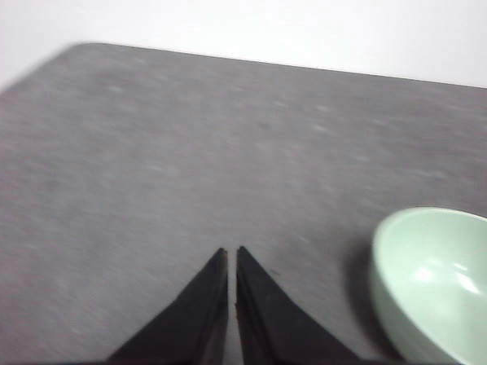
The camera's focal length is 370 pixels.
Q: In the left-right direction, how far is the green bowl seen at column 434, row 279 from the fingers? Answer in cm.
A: My estimate is 14.5 centimeters right.
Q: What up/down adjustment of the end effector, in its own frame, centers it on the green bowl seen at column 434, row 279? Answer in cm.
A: Move the gripper 9.8 centimeters down.
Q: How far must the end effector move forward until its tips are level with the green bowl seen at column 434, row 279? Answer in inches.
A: It's 4.7 inches.
